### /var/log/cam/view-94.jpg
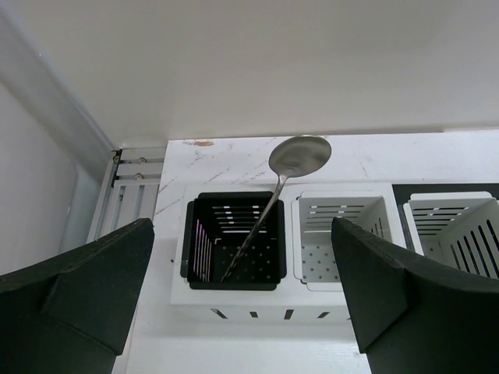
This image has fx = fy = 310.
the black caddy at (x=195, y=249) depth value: 26.8 centimeters.
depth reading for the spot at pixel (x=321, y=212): 29.5 centimeters.
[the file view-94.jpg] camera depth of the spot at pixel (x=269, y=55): 34.8 centimeters.
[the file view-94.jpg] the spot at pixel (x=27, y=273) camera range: 8.3 centimeters.
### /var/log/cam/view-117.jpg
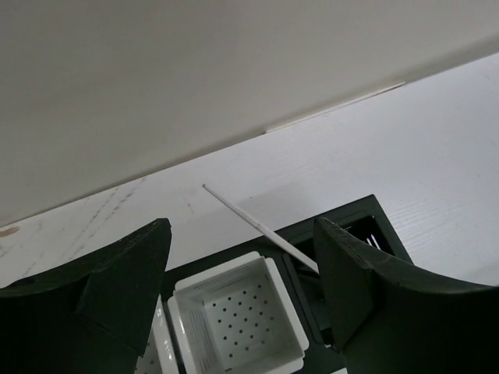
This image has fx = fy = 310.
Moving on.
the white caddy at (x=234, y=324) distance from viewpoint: 31.8 centimeters.
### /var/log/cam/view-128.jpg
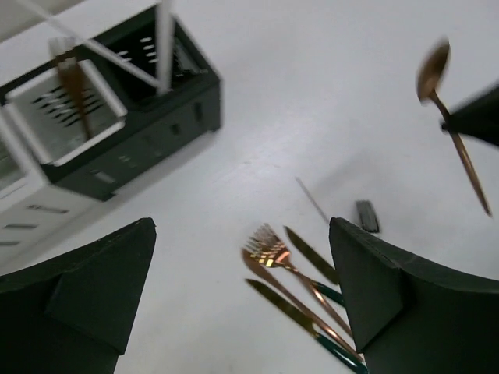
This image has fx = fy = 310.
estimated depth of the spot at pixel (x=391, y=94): 46.2 centimeters.
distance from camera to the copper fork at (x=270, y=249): 40.6 centimeters.
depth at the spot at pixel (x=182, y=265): 39.4 centimeters.
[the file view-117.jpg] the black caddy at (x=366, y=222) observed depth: 25.2 centimeters.
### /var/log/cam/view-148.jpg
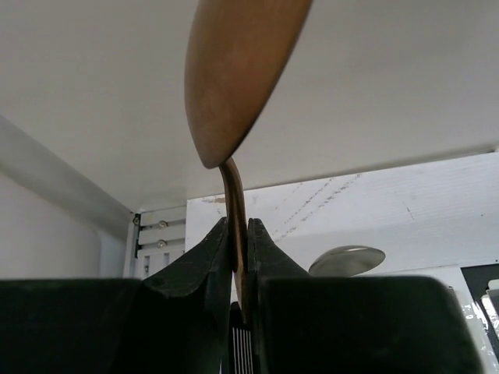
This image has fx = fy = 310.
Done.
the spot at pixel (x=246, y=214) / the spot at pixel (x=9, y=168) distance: 29.5 centimeters.
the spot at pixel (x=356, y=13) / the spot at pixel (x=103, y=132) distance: 25.1 centimeters.
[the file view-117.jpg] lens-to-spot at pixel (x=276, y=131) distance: 43.0 centimeters.
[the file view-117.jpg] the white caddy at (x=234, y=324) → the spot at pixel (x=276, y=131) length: 25.5 centimeters.
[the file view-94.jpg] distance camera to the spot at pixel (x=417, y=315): 7.3 centimeters.
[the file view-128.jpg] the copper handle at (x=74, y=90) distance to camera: 29.6 centimeters.
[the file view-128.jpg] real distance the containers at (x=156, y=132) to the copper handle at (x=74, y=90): 8.7 centimeters.
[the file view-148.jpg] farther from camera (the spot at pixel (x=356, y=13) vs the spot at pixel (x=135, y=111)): The spot at pixel (x=135, y=111).
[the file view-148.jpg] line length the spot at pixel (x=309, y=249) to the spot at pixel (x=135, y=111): 25.2 centimeters.
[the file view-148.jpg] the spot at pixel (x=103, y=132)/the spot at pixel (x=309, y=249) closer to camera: The spot at pixel (x=103, y=132).
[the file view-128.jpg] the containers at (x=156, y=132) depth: 31.3 centimeters.
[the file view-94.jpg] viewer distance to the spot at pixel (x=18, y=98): 40.7 centimeters.
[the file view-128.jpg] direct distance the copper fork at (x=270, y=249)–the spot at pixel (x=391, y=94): 30.0 centimeters.
